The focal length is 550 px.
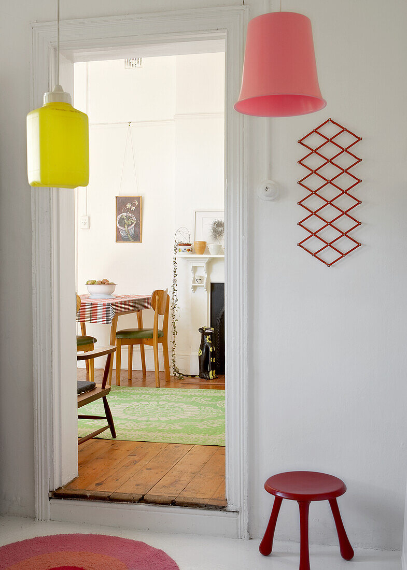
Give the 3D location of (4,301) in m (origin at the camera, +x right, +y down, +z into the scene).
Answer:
(-1.12, 0.09, 3.08)

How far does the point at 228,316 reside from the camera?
2822mm

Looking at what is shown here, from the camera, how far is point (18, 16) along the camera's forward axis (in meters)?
3.02

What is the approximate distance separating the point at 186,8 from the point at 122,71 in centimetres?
435

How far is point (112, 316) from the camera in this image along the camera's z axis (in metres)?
5.73

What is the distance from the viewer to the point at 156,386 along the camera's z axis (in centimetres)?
596

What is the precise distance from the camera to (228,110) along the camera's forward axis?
2.80m

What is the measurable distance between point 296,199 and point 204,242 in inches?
142

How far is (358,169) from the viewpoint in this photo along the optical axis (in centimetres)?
269

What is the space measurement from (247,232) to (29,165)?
1.31 m

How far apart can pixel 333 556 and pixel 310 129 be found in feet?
6.81

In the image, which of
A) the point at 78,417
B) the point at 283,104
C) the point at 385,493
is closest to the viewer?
the point at 283,104

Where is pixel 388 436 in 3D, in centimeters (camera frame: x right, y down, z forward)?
(90, 74, 267)

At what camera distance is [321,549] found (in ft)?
8.84

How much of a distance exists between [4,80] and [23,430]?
76.9 inches

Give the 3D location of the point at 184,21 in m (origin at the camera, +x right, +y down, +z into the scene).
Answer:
(-0.10, -1.35, 2.82)

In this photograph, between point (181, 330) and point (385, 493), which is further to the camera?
point (181, 330)

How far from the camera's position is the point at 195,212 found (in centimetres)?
663

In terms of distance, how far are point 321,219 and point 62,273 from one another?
1.46 meters

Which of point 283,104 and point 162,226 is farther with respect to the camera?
point 162,226

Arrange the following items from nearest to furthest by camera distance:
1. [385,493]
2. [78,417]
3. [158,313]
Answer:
[385,493]
[78,417]
[158,313]

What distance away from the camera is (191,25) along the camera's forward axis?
2.82 metres

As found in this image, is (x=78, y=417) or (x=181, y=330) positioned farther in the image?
(x=181, y=330)
